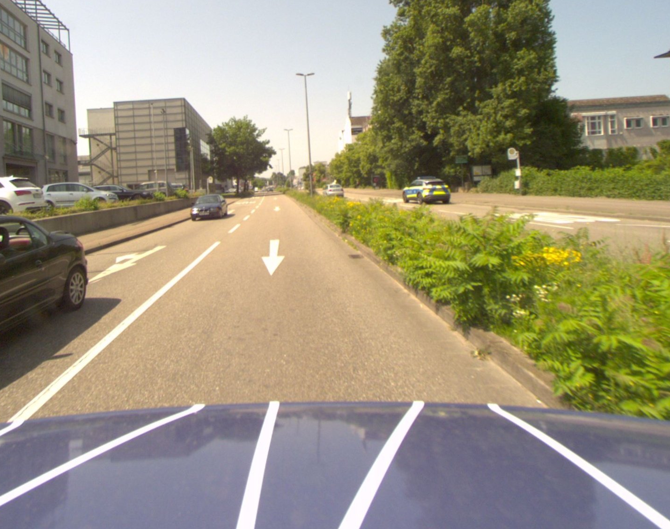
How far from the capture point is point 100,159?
62.1m

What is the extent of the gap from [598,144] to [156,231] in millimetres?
63065

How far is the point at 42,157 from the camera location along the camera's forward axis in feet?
109

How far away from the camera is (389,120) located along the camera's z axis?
3890 cm

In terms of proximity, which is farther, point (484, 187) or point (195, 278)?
point (484, 187)

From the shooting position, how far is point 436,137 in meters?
42.4

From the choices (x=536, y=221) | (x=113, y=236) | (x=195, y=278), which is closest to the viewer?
(x=195, y=278)

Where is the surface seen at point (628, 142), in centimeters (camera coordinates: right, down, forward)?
(3889, -1691, 6184)

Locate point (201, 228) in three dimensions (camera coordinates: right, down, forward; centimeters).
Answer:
(-609, -162, 1856)

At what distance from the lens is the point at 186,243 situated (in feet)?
43.2

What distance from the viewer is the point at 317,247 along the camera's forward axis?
11340mm

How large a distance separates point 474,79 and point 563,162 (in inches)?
408

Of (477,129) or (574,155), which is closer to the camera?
(477,129)

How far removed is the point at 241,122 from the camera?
7082cm

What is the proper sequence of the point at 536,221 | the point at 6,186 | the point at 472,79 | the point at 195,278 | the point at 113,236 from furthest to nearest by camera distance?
the point at 472,79, the point at 536,221, the point at 113,236, the point at 6,186, the point at 195,278

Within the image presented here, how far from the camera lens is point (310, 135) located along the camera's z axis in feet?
107

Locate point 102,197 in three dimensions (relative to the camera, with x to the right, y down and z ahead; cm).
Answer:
(-1243, -344, 2090)

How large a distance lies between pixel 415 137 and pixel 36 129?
32864 millimetres

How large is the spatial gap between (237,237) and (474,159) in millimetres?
30001

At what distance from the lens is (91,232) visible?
16.0 m

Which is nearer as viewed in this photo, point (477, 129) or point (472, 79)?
point (477, 129)

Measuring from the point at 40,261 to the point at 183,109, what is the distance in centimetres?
6230

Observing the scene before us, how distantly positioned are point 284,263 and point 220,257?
194cm
